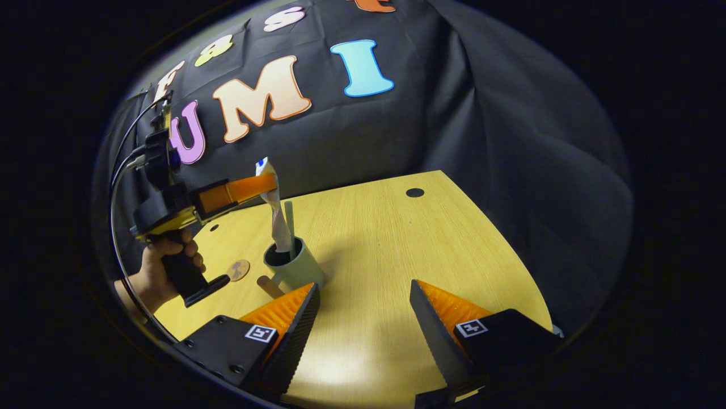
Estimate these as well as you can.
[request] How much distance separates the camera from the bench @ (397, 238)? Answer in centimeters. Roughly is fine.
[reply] 38 centimetres.
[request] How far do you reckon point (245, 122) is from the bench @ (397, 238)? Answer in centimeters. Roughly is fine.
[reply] 67 centimetres.
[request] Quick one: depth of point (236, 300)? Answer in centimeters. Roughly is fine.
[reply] 28 centimetres.
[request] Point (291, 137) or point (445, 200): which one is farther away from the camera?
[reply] Point (291, 137).
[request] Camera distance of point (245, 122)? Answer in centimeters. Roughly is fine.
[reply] 49 centimetres.
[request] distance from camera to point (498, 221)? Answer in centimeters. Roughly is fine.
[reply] 66 centimetres.
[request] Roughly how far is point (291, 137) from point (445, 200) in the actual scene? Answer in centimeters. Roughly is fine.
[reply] 54 centimetres.
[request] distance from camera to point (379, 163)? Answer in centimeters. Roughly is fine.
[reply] 63 centimetres.
